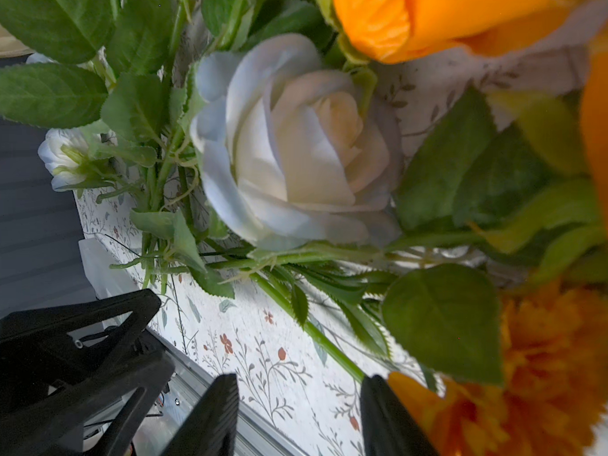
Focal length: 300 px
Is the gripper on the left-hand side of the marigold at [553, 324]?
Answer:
yes
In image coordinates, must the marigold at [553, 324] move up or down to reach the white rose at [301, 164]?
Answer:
up
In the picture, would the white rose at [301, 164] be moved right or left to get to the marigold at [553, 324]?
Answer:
right
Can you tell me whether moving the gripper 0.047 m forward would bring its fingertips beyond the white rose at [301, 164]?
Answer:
yes
